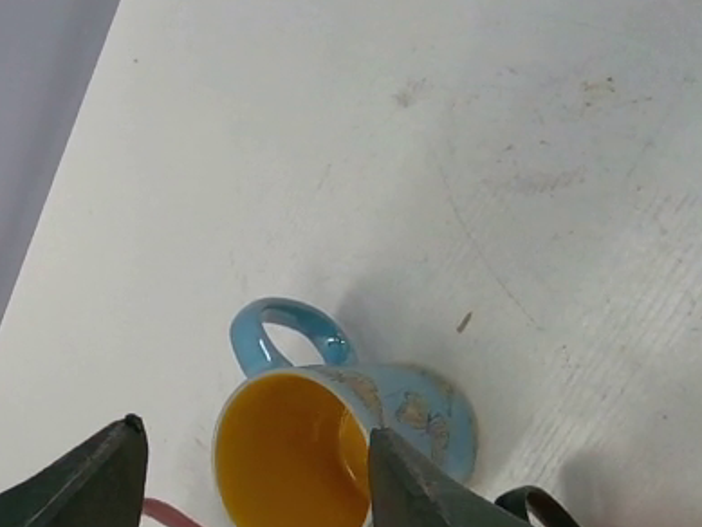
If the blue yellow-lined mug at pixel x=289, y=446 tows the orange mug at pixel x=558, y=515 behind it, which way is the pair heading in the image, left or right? Left
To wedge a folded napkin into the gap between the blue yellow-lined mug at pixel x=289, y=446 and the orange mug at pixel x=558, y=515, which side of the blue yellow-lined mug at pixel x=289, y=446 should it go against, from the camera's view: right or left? Right
